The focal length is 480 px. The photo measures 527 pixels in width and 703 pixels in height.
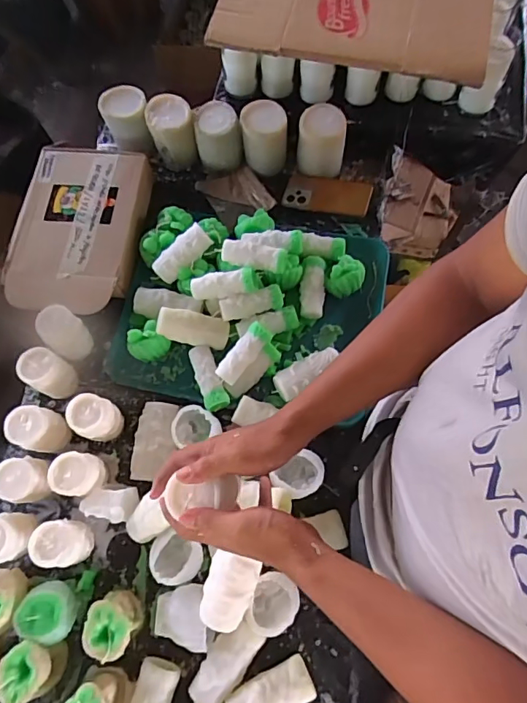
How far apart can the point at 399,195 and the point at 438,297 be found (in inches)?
34.18

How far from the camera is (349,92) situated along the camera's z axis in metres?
0.910

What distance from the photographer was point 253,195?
0.895 metres

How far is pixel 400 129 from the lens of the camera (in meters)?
0.919

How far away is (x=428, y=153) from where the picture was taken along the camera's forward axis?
94.8cm

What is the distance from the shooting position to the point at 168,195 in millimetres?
875

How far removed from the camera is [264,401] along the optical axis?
2.535 feet

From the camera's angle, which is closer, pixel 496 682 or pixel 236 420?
pixel 496 682

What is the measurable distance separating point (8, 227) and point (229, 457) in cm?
137.4

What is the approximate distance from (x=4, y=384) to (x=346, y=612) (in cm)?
139.2

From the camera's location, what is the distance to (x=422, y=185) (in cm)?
126.2

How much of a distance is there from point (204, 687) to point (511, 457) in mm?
552

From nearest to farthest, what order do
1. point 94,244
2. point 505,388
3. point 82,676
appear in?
point 505,388, point 82,676, point 94,244

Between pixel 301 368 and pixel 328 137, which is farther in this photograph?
pixel 328 137

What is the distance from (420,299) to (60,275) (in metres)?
0.585

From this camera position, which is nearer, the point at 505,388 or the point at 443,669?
the point at 505,388

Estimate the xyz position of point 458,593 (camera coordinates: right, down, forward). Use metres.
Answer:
(0.153, 0.190, 0.392)

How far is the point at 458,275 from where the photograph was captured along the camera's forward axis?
1.545ft

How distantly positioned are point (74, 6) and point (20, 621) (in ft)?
7.004

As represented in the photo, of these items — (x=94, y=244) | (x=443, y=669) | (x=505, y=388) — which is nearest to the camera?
(x=505, y=388)

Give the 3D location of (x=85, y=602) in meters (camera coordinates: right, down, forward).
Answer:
(-0.257, 0.358, 0.708)

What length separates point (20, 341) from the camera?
1.507 m

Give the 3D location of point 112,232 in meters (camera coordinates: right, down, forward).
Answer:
(-0.259, -0.204, 0.816)
